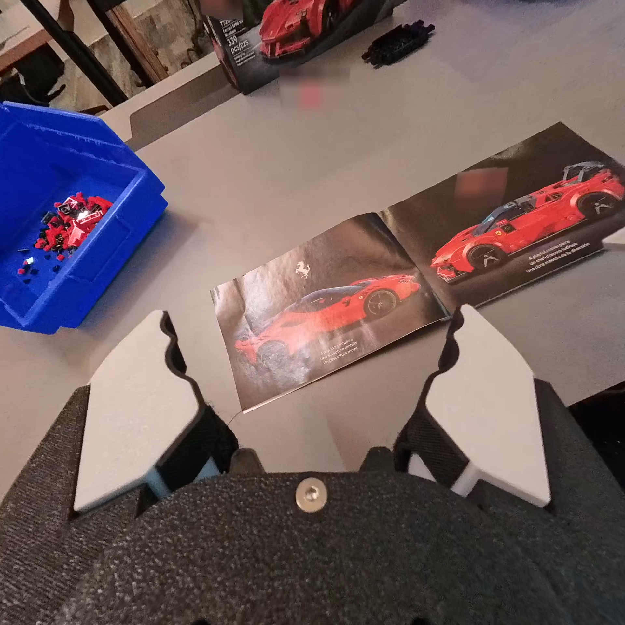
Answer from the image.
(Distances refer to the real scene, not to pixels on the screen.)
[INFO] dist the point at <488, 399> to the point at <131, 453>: 9.2 cm
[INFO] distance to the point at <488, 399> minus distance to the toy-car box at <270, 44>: -30.1 cm
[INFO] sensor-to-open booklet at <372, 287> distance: 23.4 cm
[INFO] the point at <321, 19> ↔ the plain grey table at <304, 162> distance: 24.0 cm
